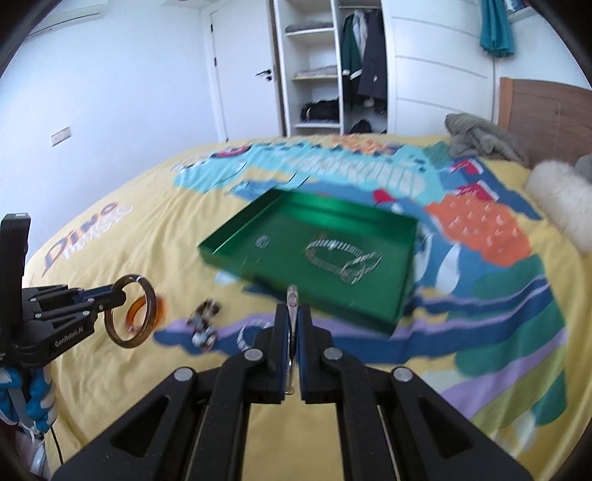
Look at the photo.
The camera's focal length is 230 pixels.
> Between the surface at (278,390) and the surface at (317,115), which is nearer the lens?
the surface at (278,390)
> Distance of the surface at (395,293) from the lens? Answer in cm.
about 27.4 cm
> What's the camera depth reading for the surface at (408,88)? Answer in cm.
about 99.6 cm
> Next: depth of the surface at (132,189) minus depth of the surface at (389,244). Answer in cm.
about 38.5 cm
> Checking: how far is the surface at (408,88) from the surface at (132,189)? Answer in cm.
about 157.2 cm
> How far off is the surface at (467,368) from whoever took this picture? Answer in cm.
about 16.2 cm
